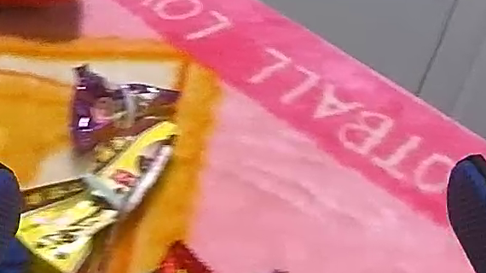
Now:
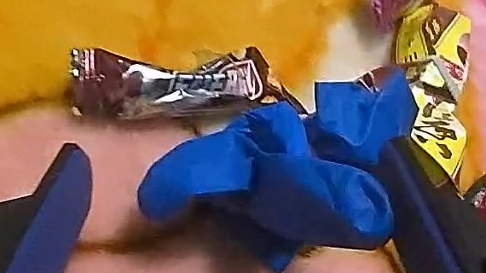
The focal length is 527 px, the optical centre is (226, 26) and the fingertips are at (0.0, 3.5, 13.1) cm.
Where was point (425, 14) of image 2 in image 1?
[133, 130]
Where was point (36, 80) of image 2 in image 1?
out of view
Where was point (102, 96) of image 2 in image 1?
out of view
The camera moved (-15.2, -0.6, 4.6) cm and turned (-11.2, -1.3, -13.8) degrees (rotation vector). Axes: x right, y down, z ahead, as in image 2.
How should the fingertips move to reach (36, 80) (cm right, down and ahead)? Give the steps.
Match in image 1: out of view, so can't triangulate
Estimated depth ≈ 16.1 cm
Right of the camera ≈ -6.1 cm
Down from the camera ≈ 1.7 cm
Offset = (right, down, depth) − fingertips = (-6.1, 1.7, 16.1) − (0.0, 3.5, 13.1) = (-6.1, -1.8, 3.0) cm
Between the fingers? no
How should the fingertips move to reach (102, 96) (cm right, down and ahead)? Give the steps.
Match in image 1: out of view, so can't triangulate
Estimated depth ≈ 15.5 cm
Right of the camera ≈ -3.8 cm
Down from the camera ≈ 2.1 cm
Offset = (right, down, depth) − fingertips = (-3.8, 2.1, 15.5) − (0.0, 3.5, 13.1) = (-3.8, -1.4, 2.4) cm
Between the fingers? no
